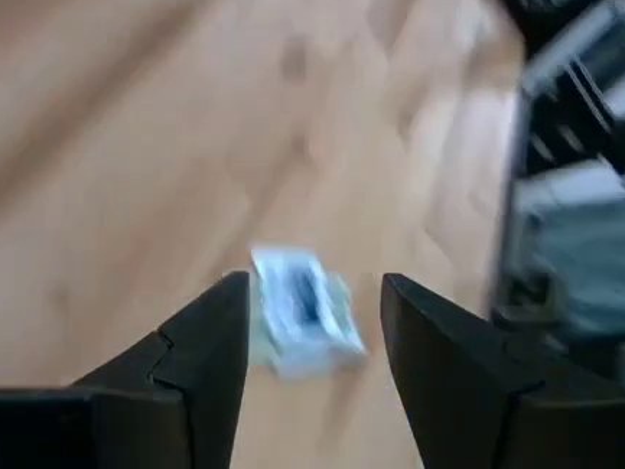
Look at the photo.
> fingers to the packets located at x=303, y=315 how far
(A) 12.8 inches
(B) 6.1 inches
(B)
